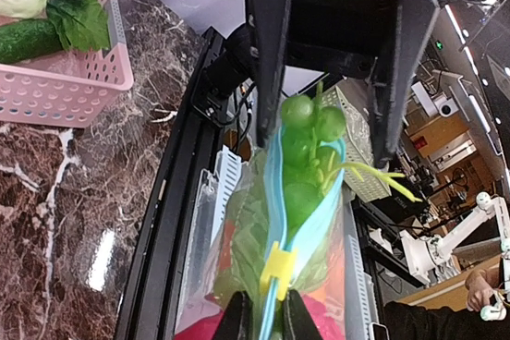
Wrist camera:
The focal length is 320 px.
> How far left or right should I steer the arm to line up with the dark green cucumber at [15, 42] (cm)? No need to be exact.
24cm left
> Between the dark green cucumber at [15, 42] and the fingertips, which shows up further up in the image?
The dark green cucumber at [15, 42]
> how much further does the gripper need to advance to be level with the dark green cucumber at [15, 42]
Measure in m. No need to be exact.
Approx. 0.19m
